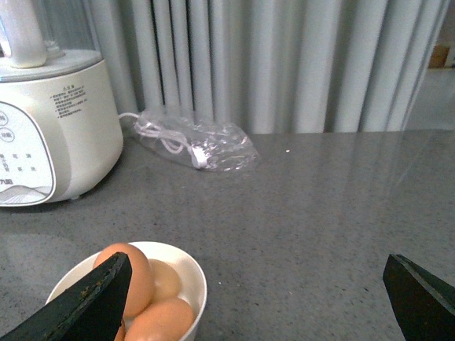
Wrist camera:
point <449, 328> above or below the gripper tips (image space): below
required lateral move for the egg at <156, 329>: left
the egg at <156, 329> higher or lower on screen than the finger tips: lower
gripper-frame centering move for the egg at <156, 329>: left: 56 millimeters, then down: 119 millimeters
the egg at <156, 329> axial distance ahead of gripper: 62 millimeters
